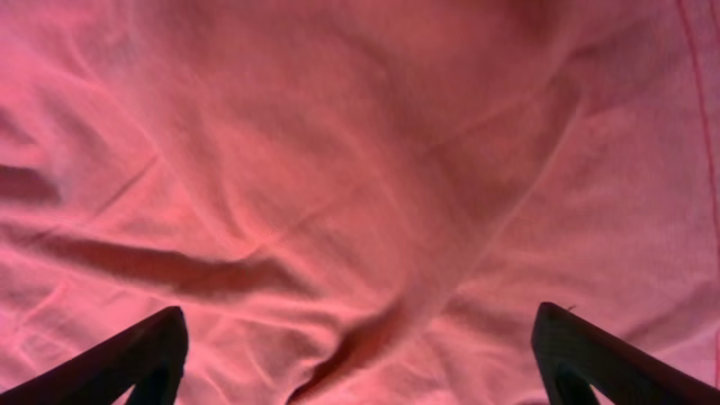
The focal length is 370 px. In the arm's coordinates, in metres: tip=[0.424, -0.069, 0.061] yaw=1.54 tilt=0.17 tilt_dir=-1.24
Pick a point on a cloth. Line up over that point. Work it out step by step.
Cloth: pixel (349, 173)
Where the gripper would land: (383, 205)
Gap right in the picture ≈ -0.014 m
Gap up in the picture ≈ 0.014 m
Picture right, in the arm's axes = (cos(yaw), sin(yaw)) = (cos(1.54), sin(1.54)) = (0.031, 1.000)
Picture up, in the arm's axes = (-sin(yaw), cos(yaw)) = (-1.000, 0.031)
Move = gap right × picture right + gap up × picture up = -0.014 × (0.031, 1.000) + 0.014 × (-1.000, 0.031) = (-0.014, -0.014) m
New position = tip + move = (0.424, -0.069) + (-0.014, -0.014) = (0.410, -0.083) m
Length of the move = √((-0.014)² + (-0.014)²) = 0.01980 m
Lined up before the move (within 0.02 m)? 0.01980 < 0.02, so yes
